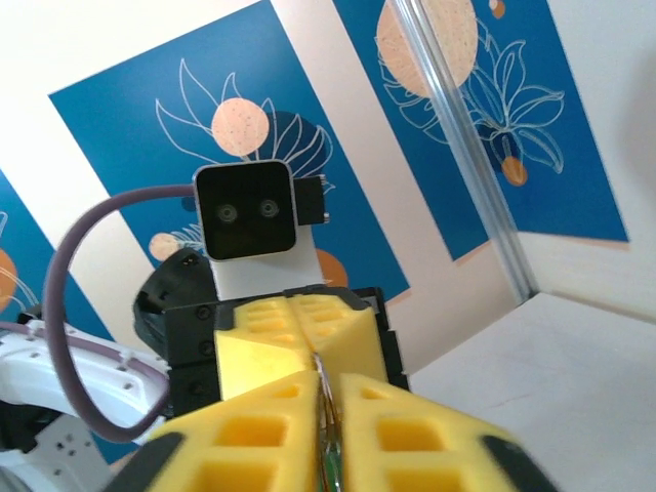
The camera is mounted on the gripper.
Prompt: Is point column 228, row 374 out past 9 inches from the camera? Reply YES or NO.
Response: NO

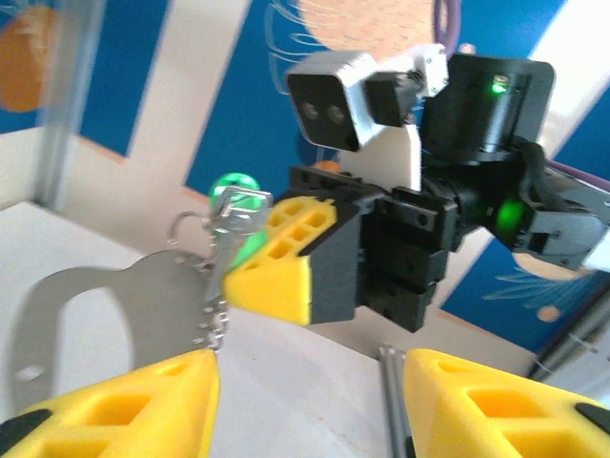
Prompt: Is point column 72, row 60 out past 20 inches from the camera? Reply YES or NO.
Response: YES

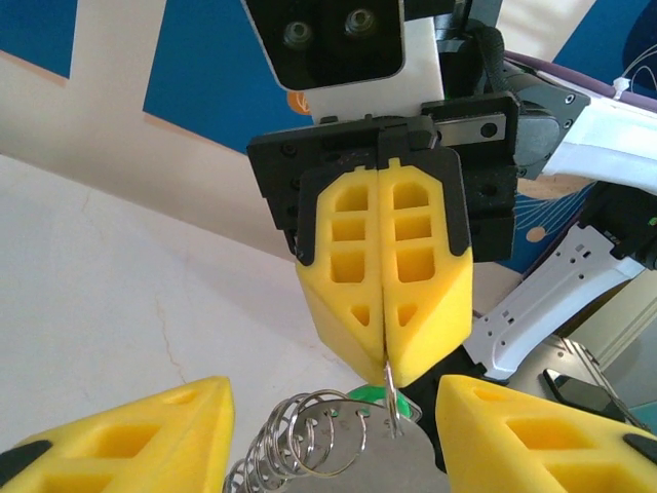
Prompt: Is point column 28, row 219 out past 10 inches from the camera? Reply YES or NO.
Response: YES

